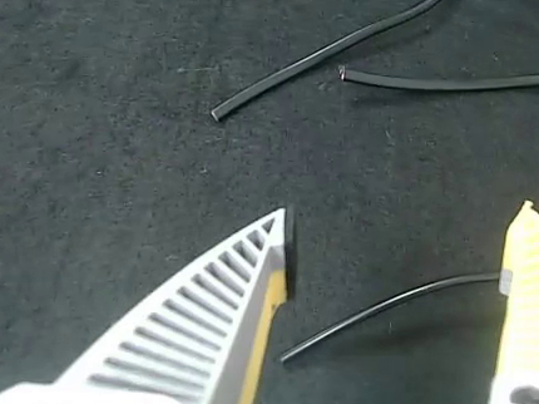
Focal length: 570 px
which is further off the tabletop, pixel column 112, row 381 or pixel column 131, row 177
pixel column 112, row 381
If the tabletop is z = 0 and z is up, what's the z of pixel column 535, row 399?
11.4 cm
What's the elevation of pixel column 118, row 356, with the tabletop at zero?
10.3 cm
